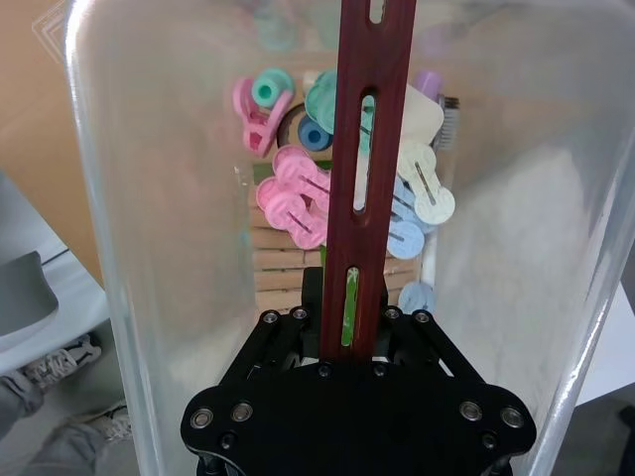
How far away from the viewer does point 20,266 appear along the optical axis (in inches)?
18.34

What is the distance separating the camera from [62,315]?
75.3 centimetres

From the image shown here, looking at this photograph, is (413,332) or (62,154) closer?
(413,332)

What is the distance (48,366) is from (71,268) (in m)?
0.62

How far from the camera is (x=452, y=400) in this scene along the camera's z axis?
0.366 feet

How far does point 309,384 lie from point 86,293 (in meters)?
0.77

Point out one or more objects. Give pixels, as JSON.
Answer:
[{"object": "tub wall", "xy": [150, 248]}, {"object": "slotted handle", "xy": [368, 150]}]

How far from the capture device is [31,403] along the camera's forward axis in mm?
1023

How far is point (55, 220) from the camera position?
453mm

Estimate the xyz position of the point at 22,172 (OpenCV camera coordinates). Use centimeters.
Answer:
(-33.0, -7.5, 43.3)

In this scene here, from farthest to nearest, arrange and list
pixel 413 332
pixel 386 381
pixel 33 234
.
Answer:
pixel 33 234, pixel 413 332, pixel 386 381

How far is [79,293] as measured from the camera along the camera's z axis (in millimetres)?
736

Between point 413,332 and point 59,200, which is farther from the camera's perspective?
point 59,200

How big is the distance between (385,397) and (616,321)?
461 millimetres

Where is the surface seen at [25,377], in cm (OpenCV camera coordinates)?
(-77.0, 36.8, 102.2)

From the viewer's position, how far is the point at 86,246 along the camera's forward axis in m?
0.46

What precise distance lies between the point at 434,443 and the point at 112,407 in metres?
1.30

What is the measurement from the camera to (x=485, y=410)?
4.28 inches
